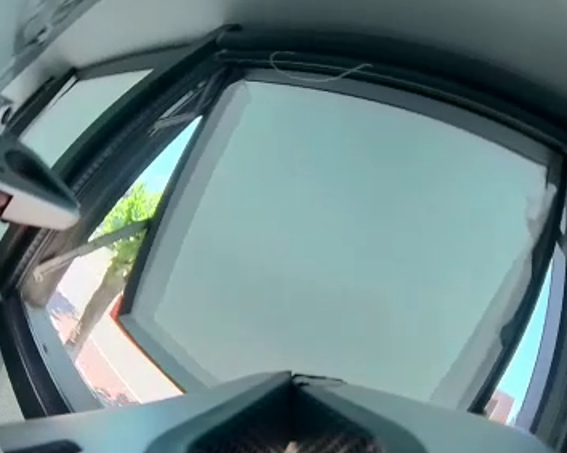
Operator: Depth-wise, which is further back, pixel (260, 66) or pixel (106, 162)?
Robot: pixel (260, 66)
Operator: Please compare pixel (100, 127) and pixel (225, 63) and say which is nearer to the camera.
Robot: pixel (100, 127)
Operator: is pixel (434, 226) closer than 0.7 meters to the camera
Answer yes or no.
Robot: yes
Operator: How far back from the lens is pixel (231, 247)? (Unit: meters) Leave out the unit.
Robot: 0.527
Operator: Guess how far pixel (160, 372) is from the lens. (Unit: meters) Leave out the unit.
Robot: 0.478
Operator: What's the as-the-crow-flies distance from pixel (106, 162) to pixel (160, 372)? (Unit: meters) Leave out the unit.
Robot: 0.485
